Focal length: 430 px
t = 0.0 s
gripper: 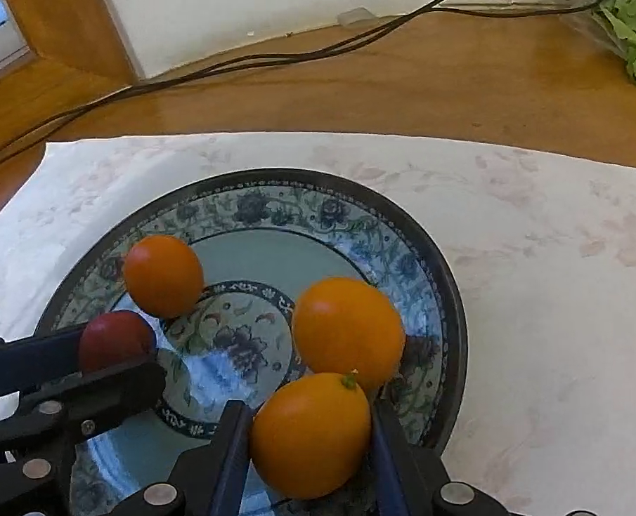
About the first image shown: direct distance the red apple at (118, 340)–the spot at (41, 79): 40 centimeters.
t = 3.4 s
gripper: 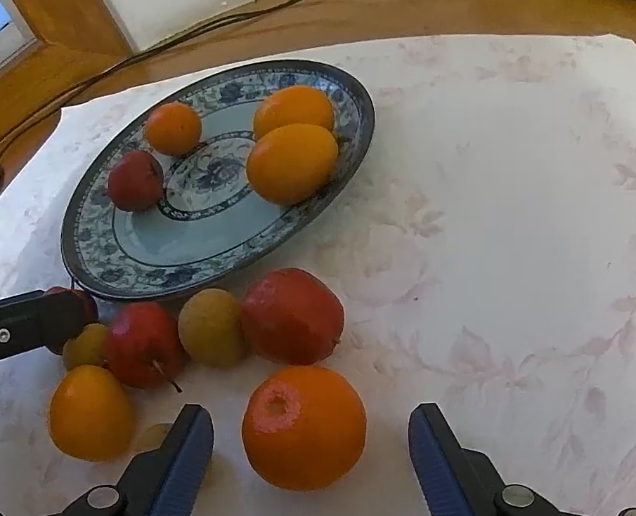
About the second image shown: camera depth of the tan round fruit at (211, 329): 14 centimeters.
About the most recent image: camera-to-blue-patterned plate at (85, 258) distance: 20 centimeters.
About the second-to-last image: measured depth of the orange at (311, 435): 10 centimeters.
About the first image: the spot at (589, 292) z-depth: 15 centimeters.
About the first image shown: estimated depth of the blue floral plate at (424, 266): 15 centimeters.
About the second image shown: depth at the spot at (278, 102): 19 centimeters.
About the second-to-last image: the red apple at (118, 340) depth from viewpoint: 14 centimeters.
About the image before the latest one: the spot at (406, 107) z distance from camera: 28 centimeters.
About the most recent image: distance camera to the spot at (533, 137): 18 centimeters.
